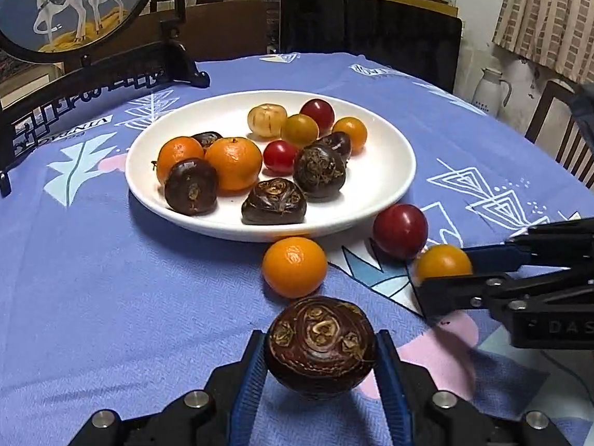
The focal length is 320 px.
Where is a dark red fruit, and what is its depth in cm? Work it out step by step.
Pixel: (400, 229)
Edges: (389, 254), (413, 205)
Size in the image = √((413 - 389)² + (254 - 205)²) = 55 px
Actual size ≈ 3.7 cm
Depth = focal length × actual size / size in the image = 320 × 3.7 / 55 = 21.5 cm
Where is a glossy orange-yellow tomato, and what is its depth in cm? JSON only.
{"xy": [356, 131], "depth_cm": 29.1}
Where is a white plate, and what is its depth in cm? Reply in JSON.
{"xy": [380, 175], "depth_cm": 27.9}
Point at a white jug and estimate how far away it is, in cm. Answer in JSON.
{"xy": [489, 91], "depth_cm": 119.5}
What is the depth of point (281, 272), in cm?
17.4
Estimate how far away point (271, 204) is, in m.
0.209
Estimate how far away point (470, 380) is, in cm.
15.8
